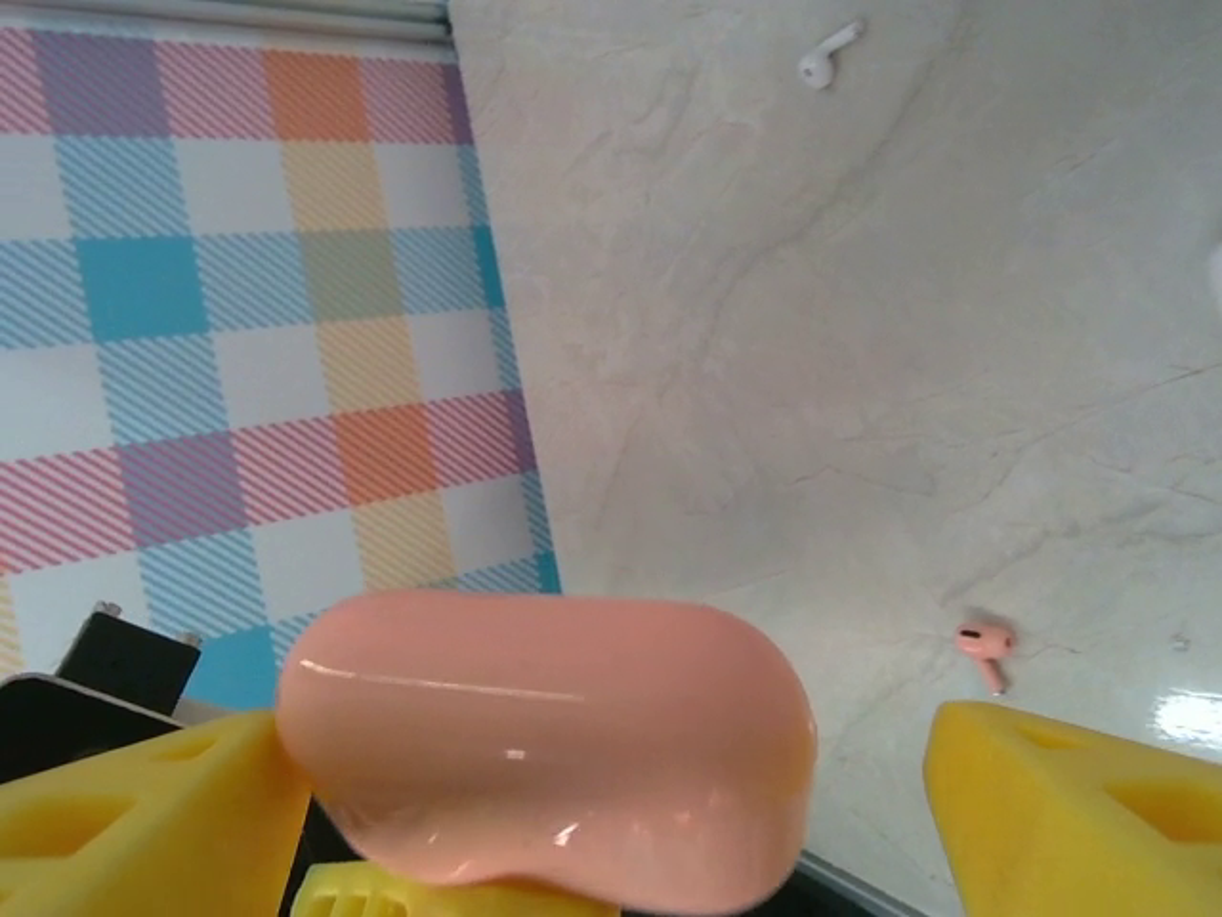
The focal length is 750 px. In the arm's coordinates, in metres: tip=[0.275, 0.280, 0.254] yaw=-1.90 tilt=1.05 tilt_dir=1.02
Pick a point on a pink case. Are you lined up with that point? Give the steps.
Pink case: at (545, 765)
Spot straight below the gripper: (614, 744)
Error right in the picture ~ 0.013 m (measured in the arm's xy plane; from this camera angle, the point appears left of the landing spot)
Error up in the picture ~ 0.012 m (measured in the arm's xy plane; from this camera angle, the point appears below the landing spot)
Picture right, in the arm's axes = (cos(yaw), sin(yaw)) = (cos(-1.90), sin(-1.90)) = (-0.323, -0.946)
Picture up, in the arm's axes = (-sin(yaw), cos(yaw)) = (0.946, -0.323)
Move = error right * picture right + error up * picture up = 0.013 * (-0.323, -0.946) + 0.012 * (0.946, -0.323) = (0.007, -0.016) m
Goal = tip + move = (0.275, 0.280) + (0.007, -0.016) = (0.282, 0.264) m
Length of the move = sqrt(0.007**2 + (-0.016)**2) = 0.017 m
Lined up (within 0.02 m)? 0.017 < 0.02, so yes
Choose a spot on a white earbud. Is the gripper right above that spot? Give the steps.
White earbud: at (825, 54)
Spot straight below the gripper: (614, 744)
Error right in the picture ~ -0.202 m (measured in the arm's xy plane; from this camera angle, the point appears right of the landing spot)
Error up in the picture ~ 0.146 m
Picture right, in the arm's axes = (cos(yaw), sin(yaw)) = (cos(-1.90), sin(-1.90)) = (-0.323, -0.946)
Picture up, in the arm's axes = (-sin(yaw), cos(yaw)) = (0.946, -0.323)
Move = error right * picture right + error up * picture up = -0.202 * (-0.323, -0.946) + 0.146 * (0.946, -0.323) = (0.203, 0.144) m
Goal = tip + move = (0.275, 0.280) + (0.203, 0.144) = (0.478, 0.424) m
Length of the move = sqrt(0.203**2 + 0.144**2) = 0.249 m
Lined up (within 0.02 m)? 0.249 >= 0.02, so no
